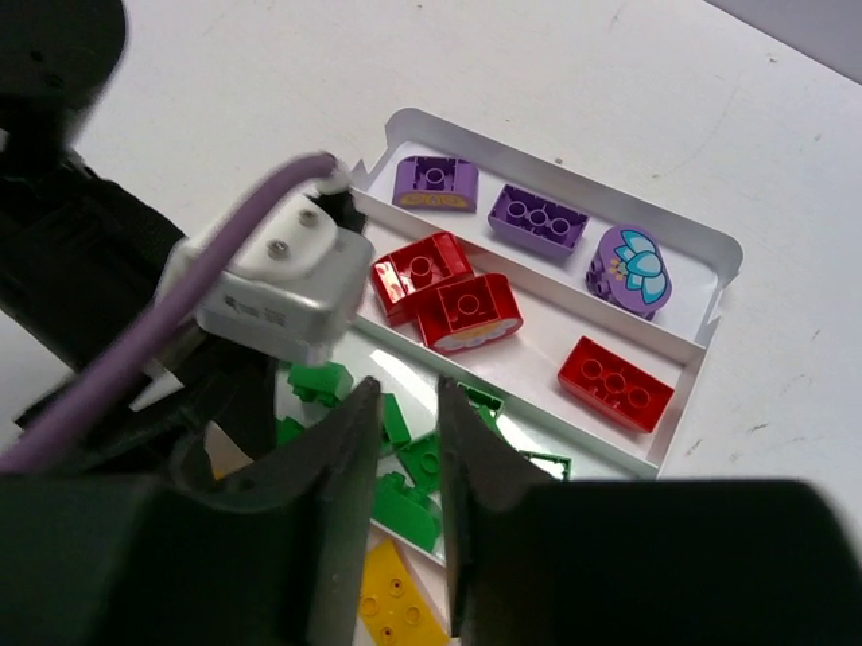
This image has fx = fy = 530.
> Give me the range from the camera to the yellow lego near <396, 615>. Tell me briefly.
It's roughly 27.0 centimeters from the lens.
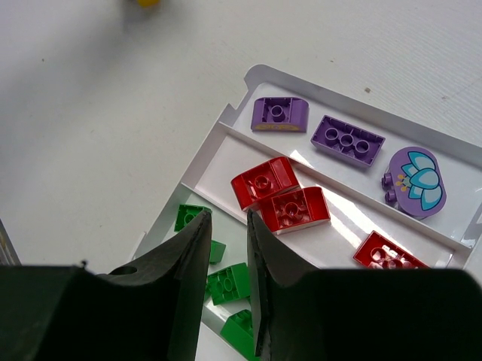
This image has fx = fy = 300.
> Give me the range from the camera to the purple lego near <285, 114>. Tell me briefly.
It's roughly 32.9 centimeters from the lens.
